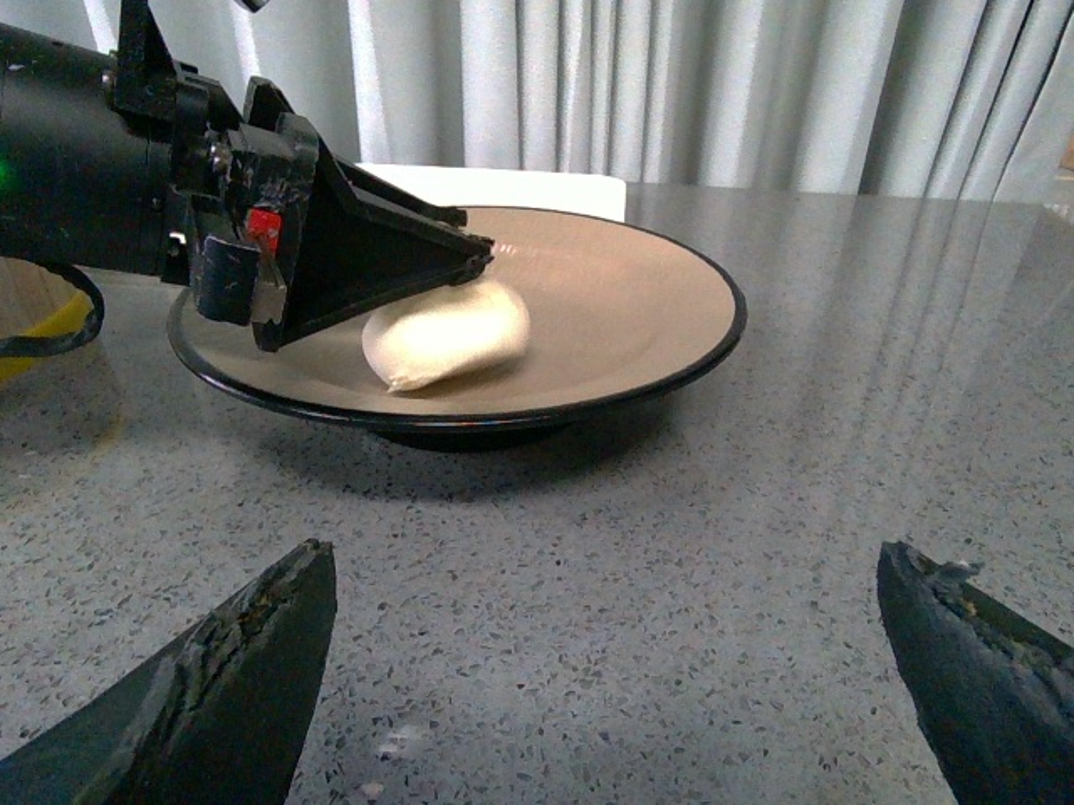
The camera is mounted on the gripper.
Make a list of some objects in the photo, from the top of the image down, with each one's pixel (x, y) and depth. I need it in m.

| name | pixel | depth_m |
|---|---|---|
| brown plate | [620, 312] | 0.299 |
| yellow object | [69, 317] | 0.334 |

